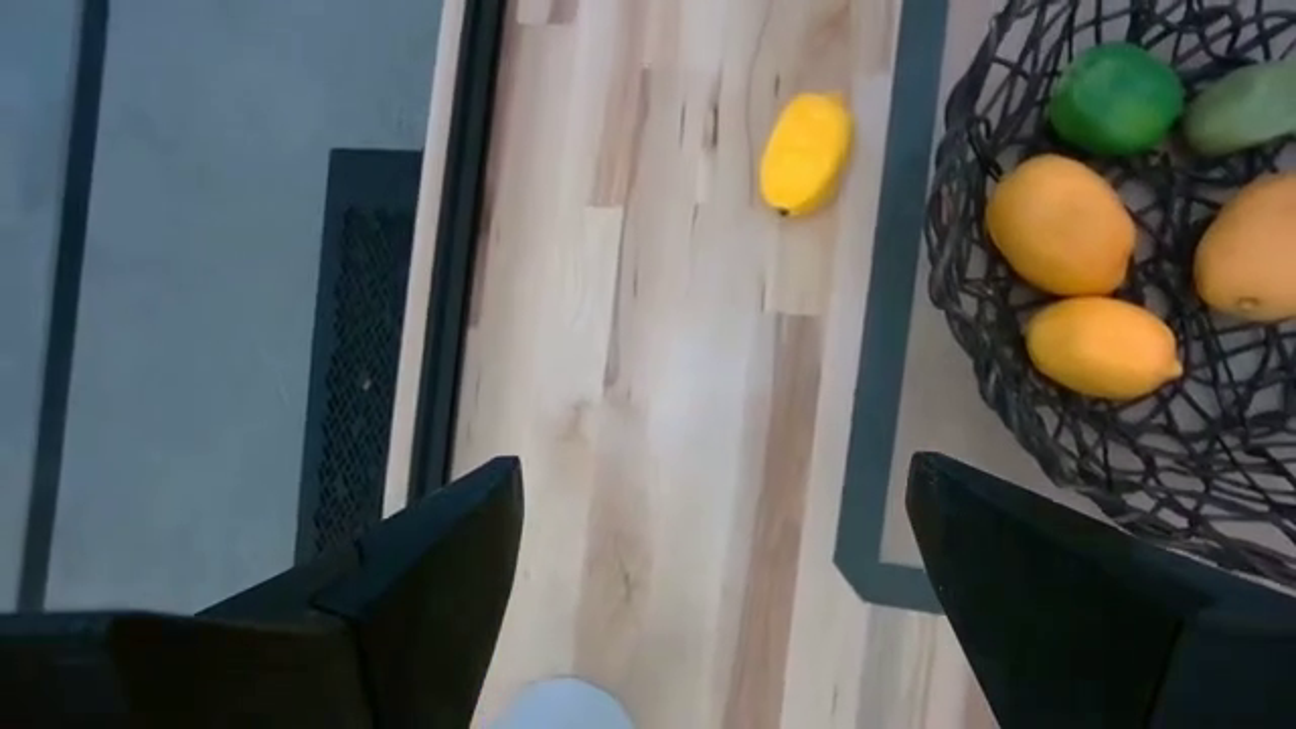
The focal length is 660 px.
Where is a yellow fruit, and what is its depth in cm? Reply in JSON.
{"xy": [1060, 223], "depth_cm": 31.8}
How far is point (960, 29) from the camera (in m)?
0.384
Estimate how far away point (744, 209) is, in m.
0.403
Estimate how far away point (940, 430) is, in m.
0.381
